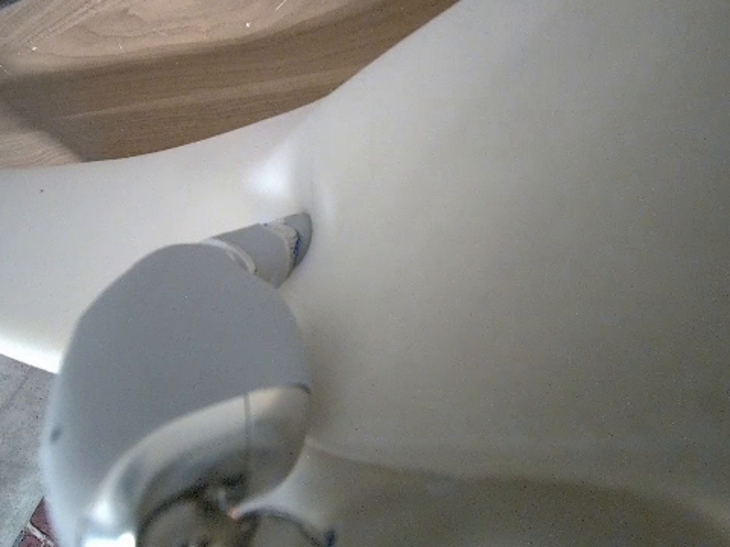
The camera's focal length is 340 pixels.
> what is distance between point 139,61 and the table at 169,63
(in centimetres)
about 3.8 cm
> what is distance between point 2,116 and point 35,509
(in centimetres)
about 94.2 cm
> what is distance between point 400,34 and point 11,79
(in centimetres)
about 48.6 cm
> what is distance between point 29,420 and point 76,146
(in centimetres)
about 82.5 cm
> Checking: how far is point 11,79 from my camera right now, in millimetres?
about 368 mm
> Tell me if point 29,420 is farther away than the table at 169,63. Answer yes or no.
yes
